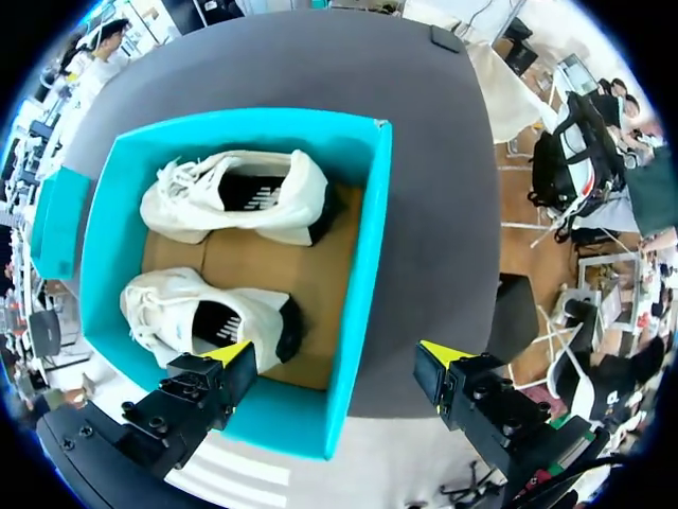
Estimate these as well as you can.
Give the depth of the point at (x=227, y=251) relative to the camera. Answer: 11.3 inches
Give the depth of the point at (x=152, y=209) relative to the camera. Answer: 8.7 inches
Give the depth of the shoebox seen at (x=371, y=243) relative to the camera. Answer: 6.0 inches
Give the depth of the point at (x=325, y=173) relative to the camera. Answer: 10.7 inches
Give the depth of the point at (x=281, y=252) relative to the camera. Answer: 11.3 inches
Give the depth of the point at (x=512, y=191) relative to the camera. Answer: 42.0 inches
Checking: how far is the point at (x=317, y=292) from my camera right now? Answer: 11.2 inches
How far away does the point at (x=165, y=237) sit from the point where this was shot? Answer: 11.3 inches
